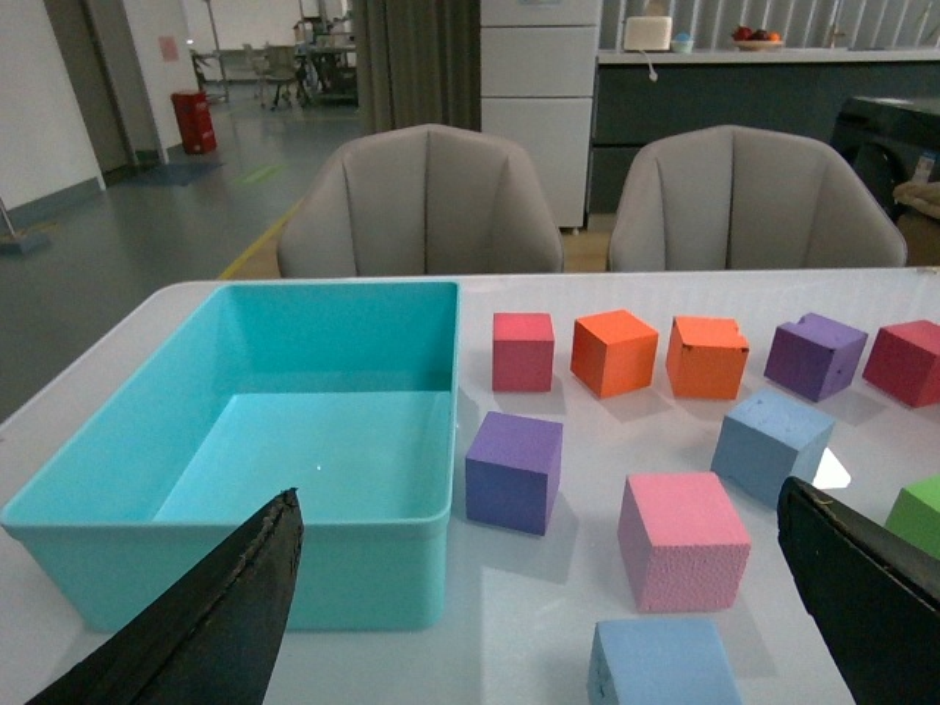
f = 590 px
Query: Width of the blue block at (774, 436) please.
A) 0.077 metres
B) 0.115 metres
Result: A
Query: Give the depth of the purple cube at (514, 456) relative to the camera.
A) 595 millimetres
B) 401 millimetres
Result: B
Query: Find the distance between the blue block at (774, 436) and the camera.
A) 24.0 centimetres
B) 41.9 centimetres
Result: B
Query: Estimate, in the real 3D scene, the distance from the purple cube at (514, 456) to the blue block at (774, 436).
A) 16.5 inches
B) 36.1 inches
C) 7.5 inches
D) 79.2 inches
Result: C
